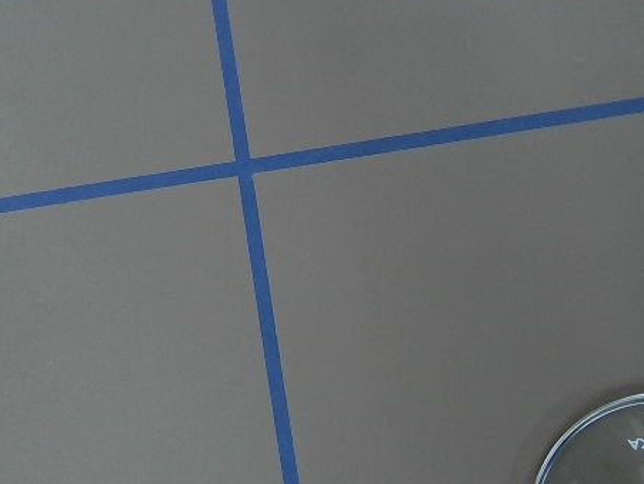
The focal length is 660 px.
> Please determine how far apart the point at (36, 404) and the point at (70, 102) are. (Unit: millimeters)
202 millimeters.
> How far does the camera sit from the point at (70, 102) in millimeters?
444 millimeters.
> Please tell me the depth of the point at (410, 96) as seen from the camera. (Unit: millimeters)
443 millimeters.
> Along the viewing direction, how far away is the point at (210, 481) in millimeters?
429 millimeters.
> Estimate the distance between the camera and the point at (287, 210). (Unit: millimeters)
439 millimeters.
